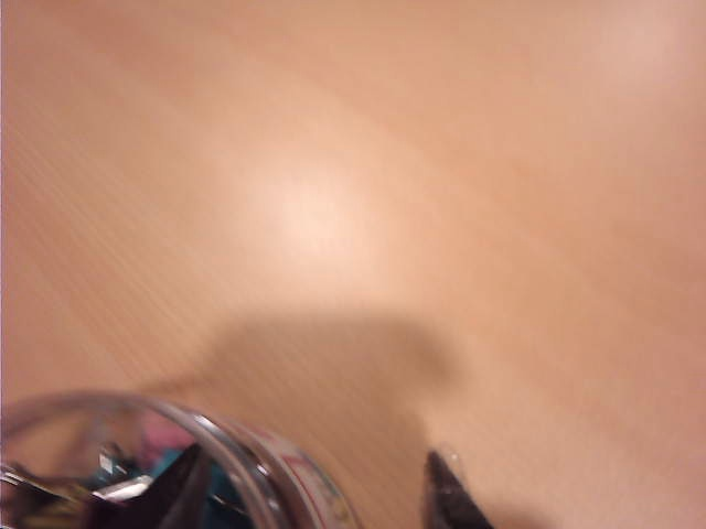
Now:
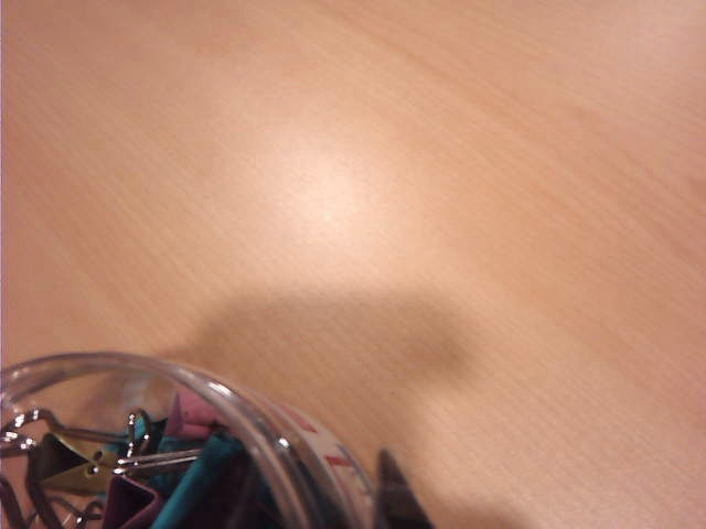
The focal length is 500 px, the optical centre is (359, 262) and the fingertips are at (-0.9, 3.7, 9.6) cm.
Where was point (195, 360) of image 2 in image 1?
[174, 391]
